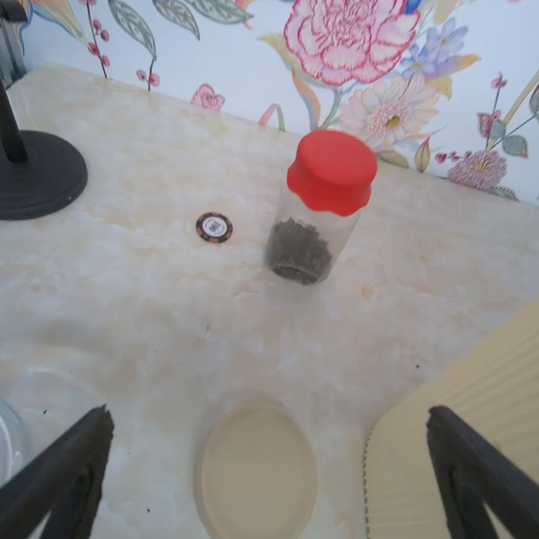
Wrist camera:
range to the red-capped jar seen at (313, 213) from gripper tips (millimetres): 179
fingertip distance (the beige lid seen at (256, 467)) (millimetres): 168
